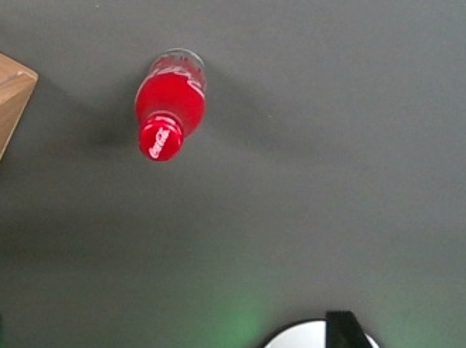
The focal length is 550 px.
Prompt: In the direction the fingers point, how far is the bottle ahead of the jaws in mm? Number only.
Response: 238

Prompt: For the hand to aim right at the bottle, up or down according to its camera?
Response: up

